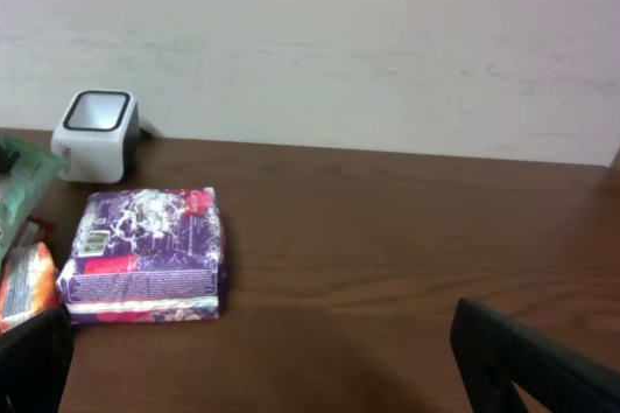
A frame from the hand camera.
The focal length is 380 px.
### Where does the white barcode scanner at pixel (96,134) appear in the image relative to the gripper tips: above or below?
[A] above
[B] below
A

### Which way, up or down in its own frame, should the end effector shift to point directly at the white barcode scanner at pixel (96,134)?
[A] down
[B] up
A

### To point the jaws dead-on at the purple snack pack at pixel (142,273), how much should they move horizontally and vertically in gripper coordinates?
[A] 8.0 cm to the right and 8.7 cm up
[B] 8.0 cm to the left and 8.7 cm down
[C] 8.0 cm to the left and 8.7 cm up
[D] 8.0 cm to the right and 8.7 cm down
B

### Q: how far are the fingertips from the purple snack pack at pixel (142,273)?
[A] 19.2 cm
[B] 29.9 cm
A

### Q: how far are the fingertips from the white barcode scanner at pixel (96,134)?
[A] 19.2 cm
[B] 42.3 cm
B

